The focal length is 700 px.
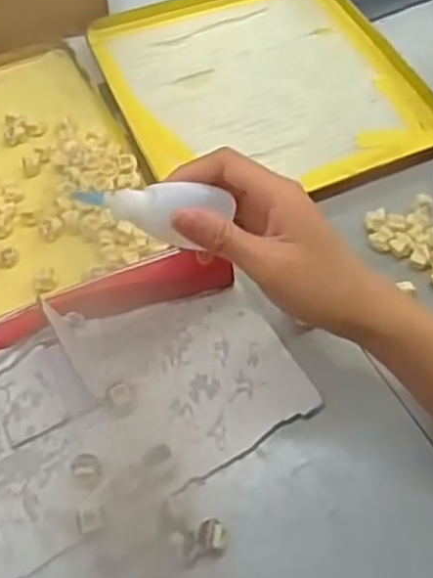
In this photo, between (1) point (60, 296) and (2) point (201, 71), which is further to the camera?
(2) point (201, 71)

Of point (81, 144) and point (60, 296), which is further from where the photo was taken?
point (81, 144)

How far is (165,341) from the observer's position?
44.8 cm

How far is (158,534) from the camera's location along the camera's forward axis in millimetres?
386

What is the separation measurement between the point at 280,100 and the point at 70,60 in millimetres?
177

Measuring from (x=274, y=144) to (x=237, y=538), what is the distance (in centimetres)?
28.1

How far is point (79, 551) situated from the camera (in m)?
0.387

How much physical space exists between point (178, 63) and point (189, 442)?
0.322 metres

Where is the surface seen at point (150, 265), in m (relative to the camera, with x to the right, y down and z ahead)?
(-0.044, -0.017, 0.460)

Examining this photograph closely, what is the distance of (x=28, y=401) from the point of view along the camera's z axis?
0.425 metres

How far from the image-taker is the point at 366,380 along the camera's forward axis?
0.445 meters

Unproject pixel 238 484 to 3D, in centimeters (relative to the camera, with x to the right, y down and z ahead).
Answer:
(1.1, 10.4, 40.6)

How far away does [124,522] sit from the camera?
0.391m

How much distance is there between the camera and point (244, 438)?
1.378 feet

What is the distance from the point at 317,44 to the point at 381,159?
0.142 meters

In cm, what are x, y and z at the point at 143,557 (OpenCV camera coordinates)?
(-3.8, 13.4, 38.0)

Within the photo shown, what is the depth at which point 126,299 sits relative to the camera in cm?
45.3

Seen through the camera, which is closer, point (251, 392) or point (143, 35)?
point (251, 392)

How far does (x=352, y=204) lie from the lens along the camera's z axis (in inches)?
20.47

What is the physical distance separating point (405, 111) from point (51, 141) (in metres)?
0.281

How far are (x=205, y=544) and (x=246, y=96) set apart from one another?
341 mm

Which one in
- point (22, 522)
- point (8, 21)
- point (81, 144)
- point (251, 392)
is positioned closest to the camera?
point (22, 522)

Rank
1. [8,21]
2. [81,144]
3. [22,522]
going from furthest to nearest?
[8,21], [81,144], [22,522]
